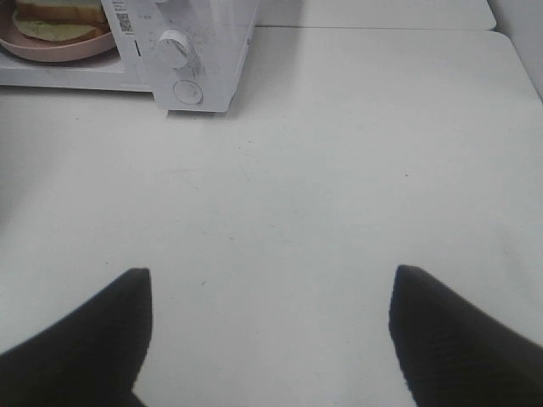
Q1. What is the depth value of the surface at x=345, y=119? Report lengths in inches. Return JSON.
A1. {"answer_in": 21.3}

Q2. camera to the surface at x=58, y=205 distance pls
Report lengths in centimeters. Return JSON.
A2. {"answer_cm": 46.8}

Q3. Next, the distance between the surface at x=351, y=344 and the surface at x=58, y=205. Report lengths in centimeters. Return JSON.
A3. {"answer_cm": 34.0}

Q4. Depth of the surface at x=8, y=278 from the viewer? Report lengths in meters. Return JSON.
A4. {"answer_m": 0.410}

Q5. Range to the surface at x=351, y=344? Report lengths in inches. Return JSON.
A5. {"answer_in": 13.8}

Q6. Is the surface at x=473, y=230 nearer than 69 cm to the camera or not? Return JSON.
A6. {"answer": true}

